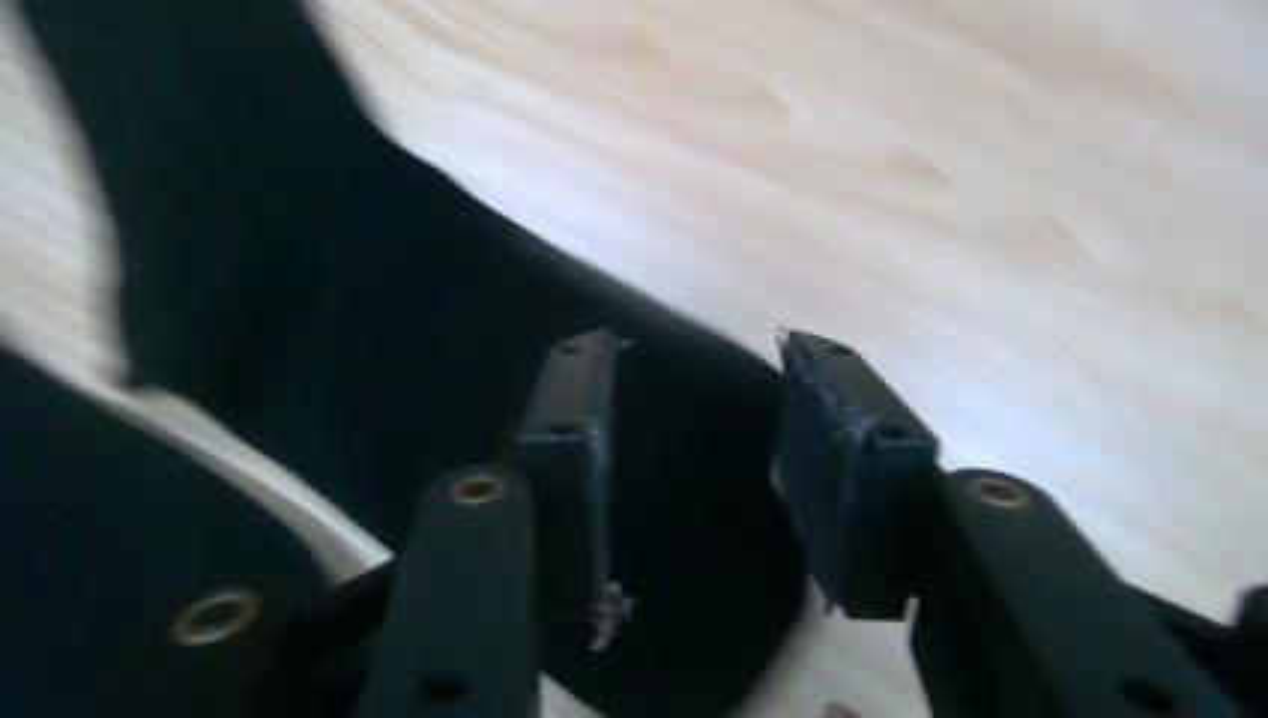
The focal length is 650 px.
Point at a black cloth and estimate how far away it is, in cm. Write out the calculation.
Location: (345, 306)
Edges: (294, 467), (490, 210)
Size in the image = √((490 - 294)² + (467 - 210)²) = 323 px
Physical size ≈ 7.9 cm
Distance from the camera = focal length × physical size / size in the image = 650 × 7.9 / 323 = 15.9 cm
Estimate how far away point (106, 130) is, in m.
0.18
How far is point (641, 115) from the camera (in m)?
0.18
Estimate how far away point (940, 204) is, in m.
0.18
